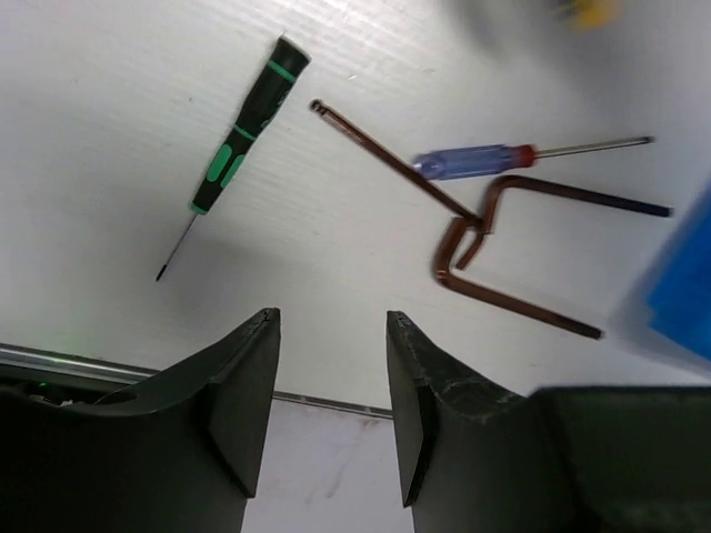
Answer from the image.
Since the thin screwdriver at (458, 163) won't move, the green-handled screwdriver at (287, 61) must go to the right in the image to meet it.
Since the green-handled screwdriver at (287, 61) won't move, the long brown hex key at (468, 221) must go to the left in the image to meet it.
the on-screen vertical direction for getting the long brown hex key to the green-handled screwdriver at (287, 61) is up
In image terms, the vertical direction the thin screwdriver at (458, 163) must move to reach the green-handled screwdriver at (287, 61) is up.
